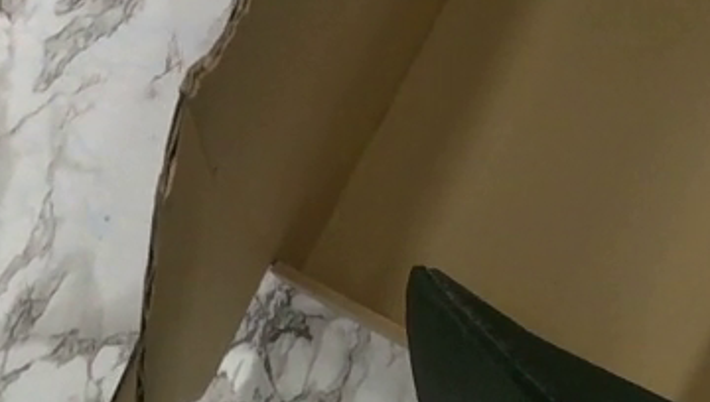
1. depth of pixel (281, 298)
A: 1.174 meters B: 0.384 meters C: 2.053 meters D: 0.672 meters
B: 0.384 meters
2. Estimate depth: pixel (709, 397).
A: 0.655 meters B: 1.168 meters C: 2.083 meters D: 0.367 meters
D: 0.367 meters
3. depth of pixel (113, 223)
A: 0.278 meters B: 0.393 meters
B: 0.393 meters
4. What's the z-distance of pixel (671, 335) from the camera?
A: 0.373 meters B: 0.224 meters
A: 0.373 meters
